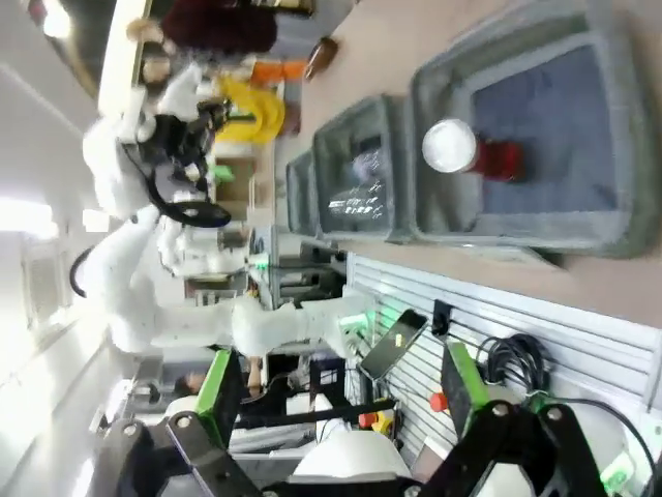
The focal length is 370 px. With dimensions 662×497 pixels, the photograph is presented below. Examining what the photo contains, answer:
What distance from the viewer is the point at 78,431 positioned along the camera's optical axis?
8.282 ft

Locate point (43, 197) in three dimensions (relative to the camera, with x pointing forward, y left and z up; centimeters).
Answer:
(241.8, 237.3, 47.5)

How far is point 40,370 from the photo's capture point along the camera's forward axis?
2099mm

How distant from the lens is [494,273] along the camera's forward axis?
1.414 feet

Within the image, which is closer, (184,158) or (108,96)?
(184,158)

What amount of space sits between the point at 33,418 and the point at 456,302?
2.76 meters

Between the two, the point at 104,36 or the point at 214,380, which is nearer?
the point at 214,380

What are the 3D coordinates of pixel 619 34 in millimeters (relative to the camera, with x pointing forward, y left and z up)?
(186, -218, 167)

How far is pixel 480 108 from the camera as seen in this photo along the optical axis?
42.2 cm

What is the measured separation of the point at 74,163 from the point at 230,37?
7.876ft

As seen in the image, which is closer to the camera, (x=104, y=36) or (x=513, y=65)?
(x=513, y=65)

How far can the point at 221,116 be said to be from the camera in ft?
1.73

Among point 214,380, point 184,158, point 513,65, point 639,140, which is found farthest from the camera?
point 184,158

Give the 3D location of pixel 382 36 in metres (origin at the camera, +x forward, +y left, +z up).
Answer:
(0.658, -0.100, 0.435)

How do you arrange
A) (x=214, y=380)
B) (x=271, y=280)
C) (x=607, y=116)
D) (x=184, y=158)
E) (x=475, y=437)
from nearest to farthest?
(x=475, y=437) → (x=214, y=380) → (x=607, y=116) → (x=184, y=158) → (x=271, y=280)

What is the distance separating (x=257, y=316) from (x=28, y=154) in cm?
251.9

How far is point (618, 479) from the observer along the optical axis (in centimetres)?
30.1

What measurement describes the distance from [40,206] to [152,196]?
2738mm

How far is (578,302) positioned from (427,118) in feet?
0.95

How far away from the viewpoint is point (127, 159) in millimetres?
505

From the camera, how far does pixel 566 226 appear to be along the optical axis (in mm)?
314

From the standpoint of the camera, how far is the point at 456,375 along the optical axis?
115 mm

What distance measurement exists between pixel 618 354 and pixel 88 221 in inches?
175.12
